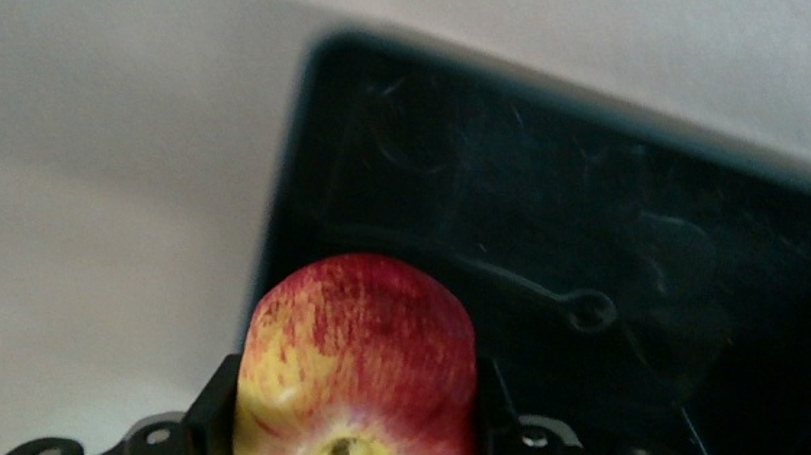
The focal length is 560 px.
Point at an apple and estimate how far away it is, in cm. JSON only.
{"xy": [357, 392], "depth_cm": 12.6}
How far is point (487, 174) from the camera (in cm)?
27.5
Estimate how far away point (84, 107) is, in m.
0.286
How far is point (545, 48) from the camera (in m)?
0.252
